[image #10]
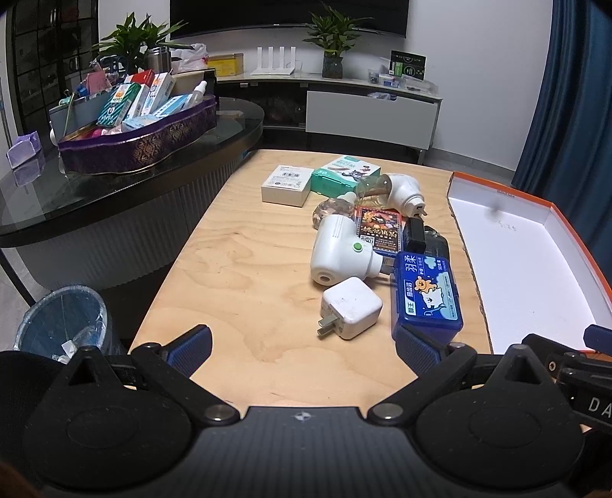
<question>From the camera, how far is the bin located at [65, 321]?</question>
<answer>~39 cm</answer>
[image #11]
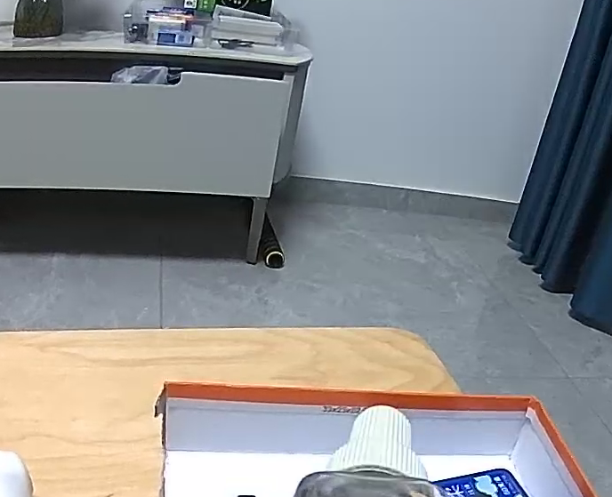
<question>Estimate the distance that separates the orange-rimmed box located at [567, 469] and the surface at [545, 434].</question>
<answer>~3 cm</answer>
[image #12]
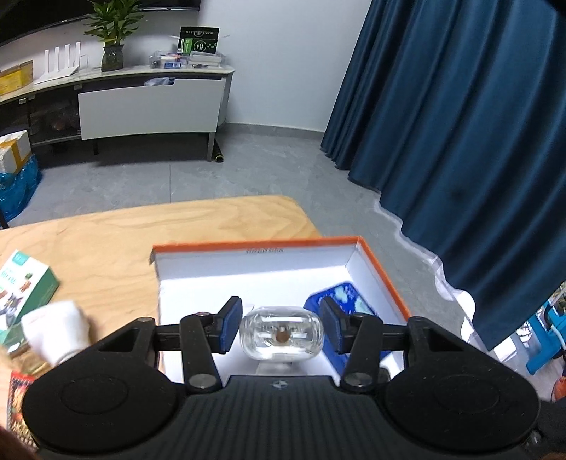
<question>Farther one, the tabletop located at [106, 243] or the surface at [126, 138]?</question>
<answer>The surface at [126, 138]</answer>
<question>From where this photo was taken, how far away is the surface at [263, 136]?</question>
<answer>~156 cm</answer>
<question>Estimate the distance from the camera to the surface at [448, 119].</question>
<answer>~84 cm</answer>
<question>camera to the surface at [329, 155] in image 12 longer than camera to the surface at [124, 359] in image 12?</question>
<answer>Yes</answer>
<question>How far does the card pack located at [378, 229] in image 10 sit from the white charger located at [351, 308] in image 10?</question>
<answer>~13 cm</answer>
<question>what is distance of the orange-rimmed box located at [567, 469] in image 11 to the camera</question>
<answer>~34 cm</answer>
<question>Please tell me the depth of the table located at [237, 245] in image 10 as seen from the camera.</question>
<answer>~32 cm</answer>
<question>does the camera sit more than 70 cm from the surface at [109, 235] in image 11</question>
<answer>Yes</answer>
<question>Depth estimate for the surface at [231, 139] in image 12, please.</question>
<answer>~143 cm</answer>
